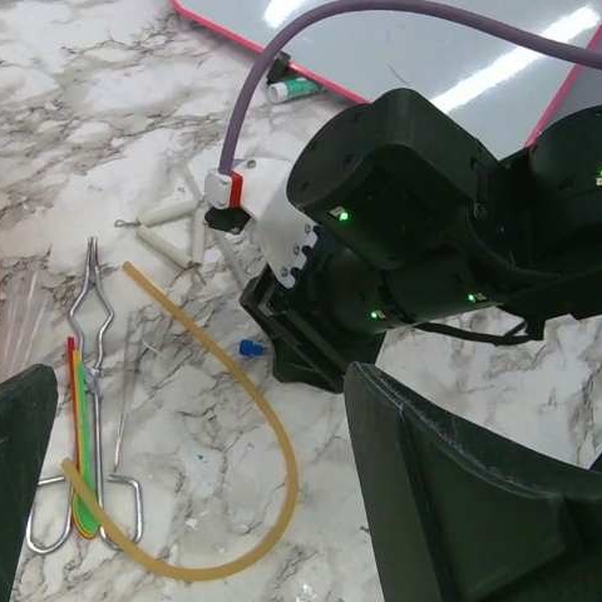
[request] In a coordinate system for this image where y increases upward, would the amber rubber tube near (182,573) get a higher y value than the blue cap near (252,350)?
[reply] no
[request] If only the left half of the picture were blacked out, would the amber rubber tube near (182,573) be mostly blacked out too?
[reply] yes
